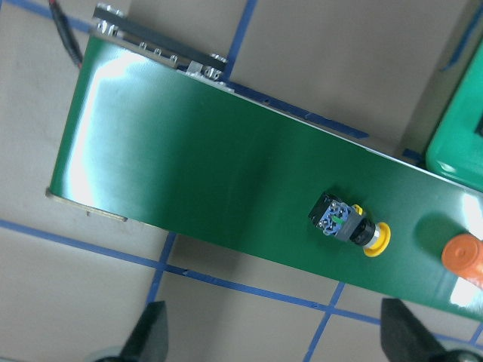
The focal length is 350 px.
My fingers vs the orange cylinder seen at (462,256): how far apart, left to right? Use a full sentence. Answer: Seen from the wrist camera, the orange cylinder seen at (462,256) is offset from the fingertips by 9.2 in to the right.
Along the gripper's forward direction, how far do the fingertips have left to the orange cylinder seen at (462,256)? Use a full sentence. Answer: Moving straight along its axis, the tool tip reaches the level of the orange cylinder seen at (462,256) after 9.2 in.
